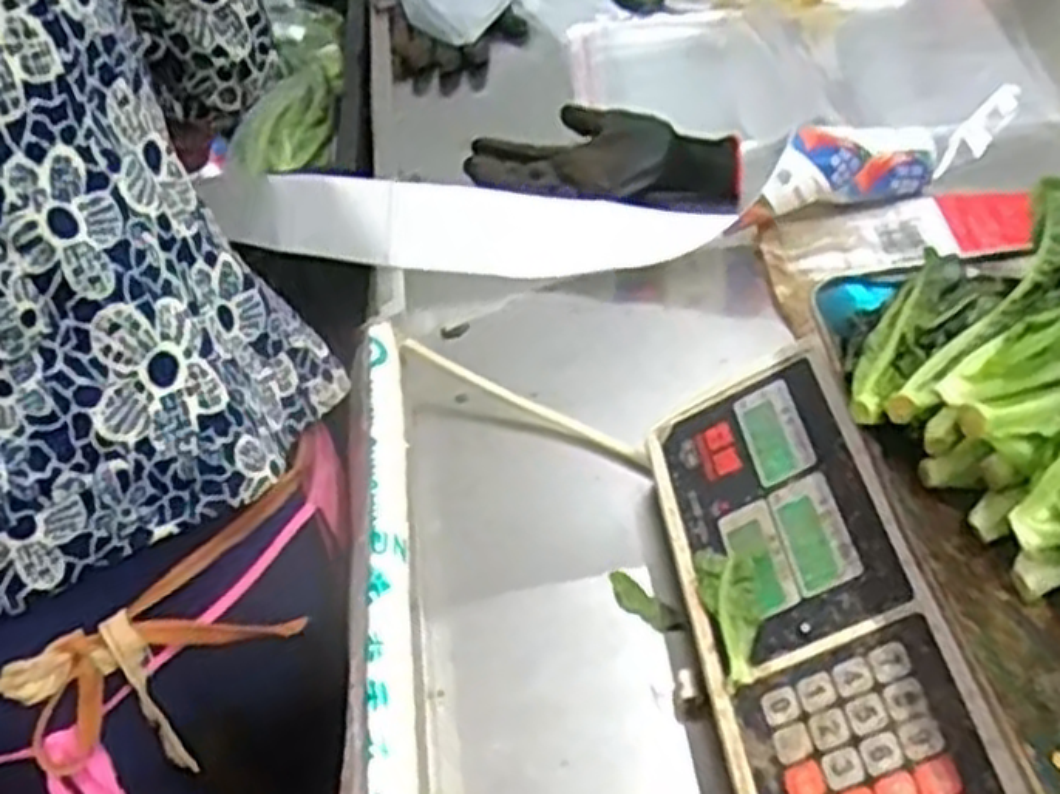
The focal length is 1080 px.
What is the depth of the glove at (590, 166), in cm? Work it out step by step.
Endpoints: (471, 142), (739, 172)
Actual size ≈ 21.6 cm
Apparent size = √((739 - 471)² + (172 - 142)²) = 270 px
Depth = focal length × actual size / apparent size = 1080 × 21.6 / 270 = 86.4 cm
